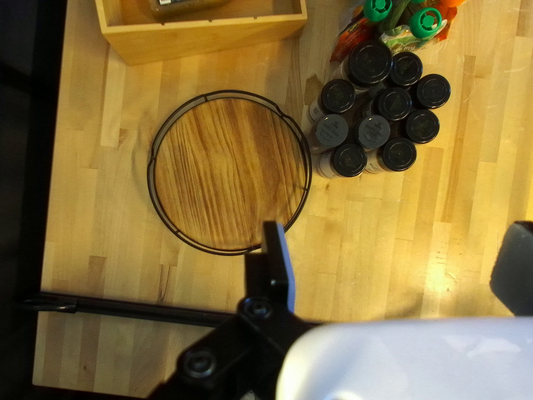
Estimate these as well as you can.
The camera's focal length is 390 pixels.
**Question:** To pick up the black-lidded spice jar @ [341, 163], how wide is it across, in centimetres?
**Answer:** 4.0 cm

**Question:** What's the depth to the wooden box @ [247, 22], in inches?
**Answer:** 20.2 in

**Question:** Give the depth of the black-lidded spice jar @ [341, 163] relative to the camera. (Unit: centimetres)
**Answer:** 50.0 cm

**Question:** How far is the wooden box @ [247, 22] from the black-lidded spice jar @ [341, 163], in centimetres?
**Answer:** 22.3 cm

